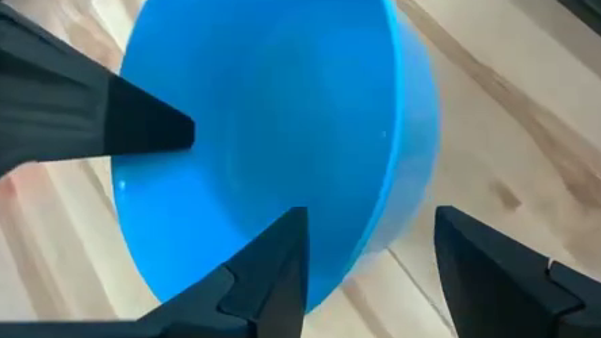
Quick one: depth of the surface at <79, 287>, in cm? 41.0 cm.
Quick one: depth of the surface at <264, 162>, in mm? 176 mm.
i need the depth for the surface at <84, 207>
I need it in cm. 42.2 cm.
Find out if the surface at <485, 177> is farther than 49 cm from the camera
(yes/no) No.
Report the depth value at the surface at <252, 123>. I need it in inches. 7.1 in.
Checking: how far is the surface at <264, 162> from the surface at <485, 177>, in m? 0.170 m.
